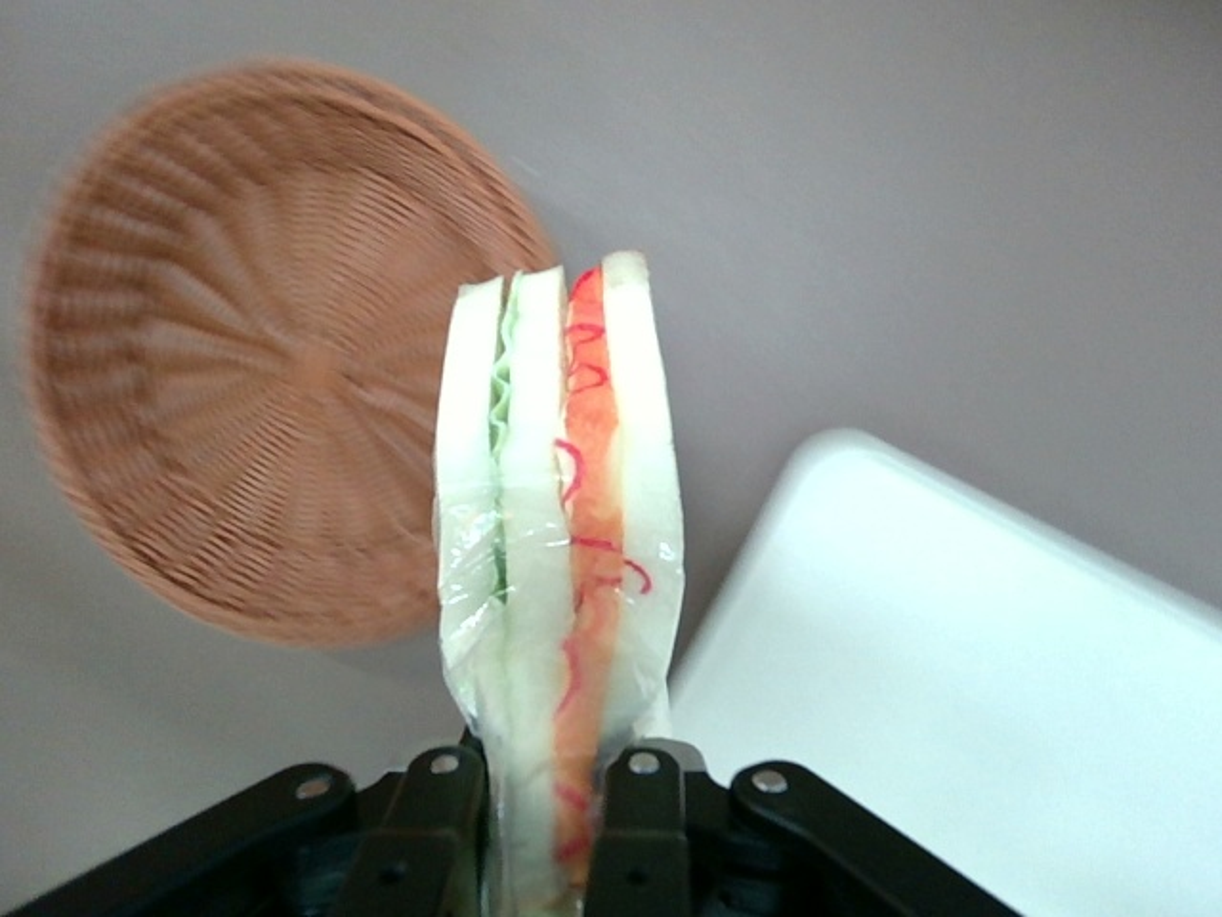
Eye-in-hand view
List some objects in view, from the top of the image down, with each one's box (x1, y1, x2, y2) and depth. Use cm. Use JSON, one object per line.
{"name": "brown wicker basket", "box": [29, 63, 552, 646], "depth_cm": 41.4}
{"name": "white plastic tray", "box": [674, 432, 1222, 917], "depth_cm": 42.3}

